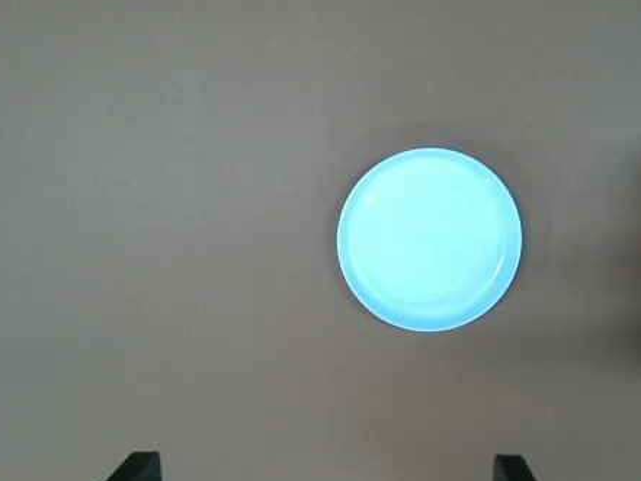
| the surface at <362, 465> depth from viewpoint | 60.9 cm |
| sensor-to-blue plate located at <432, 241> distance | 57.7 cm |
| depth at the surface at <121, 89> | 61.9 cm |
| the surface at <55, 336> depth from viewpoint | 64.9 cm |
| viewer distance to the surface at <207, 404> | 62.9 cm |
